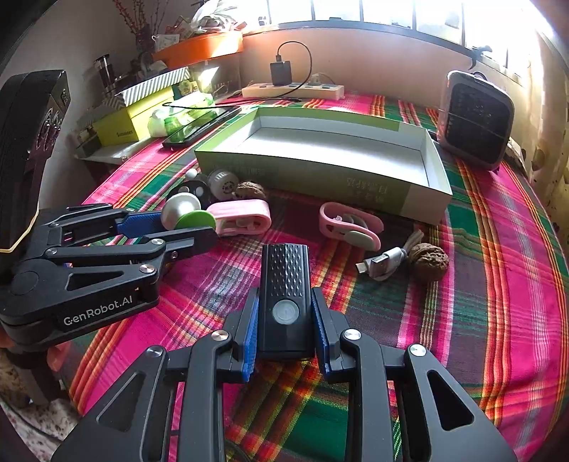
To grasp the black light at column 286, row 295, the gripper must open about 2.6 centimetres.
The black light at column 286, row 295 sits 10.8 centimetres from the camera.
